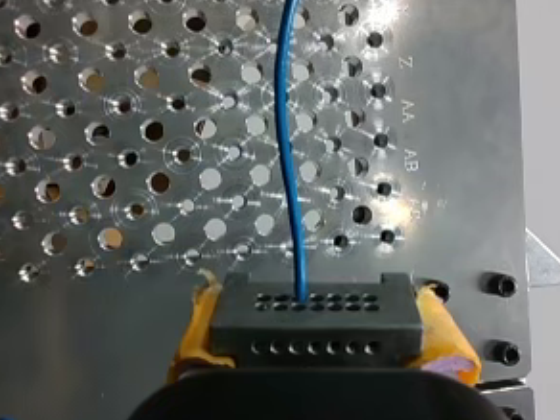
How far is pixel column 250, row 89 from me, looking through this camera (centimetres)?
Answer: 22.9 centimetres.
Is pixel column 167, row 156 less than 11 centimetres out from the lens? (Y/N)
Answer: N.
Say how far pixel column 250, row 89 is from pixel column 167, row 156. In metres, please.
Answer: 0.042 metres.
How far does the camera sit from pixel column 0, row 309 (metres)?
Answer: 0.222 metres.
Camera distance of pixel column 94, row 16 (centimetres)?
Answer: 22.2 centimetres.
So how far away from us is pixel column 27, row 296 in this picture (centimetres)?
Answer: 22.3 centimetres.
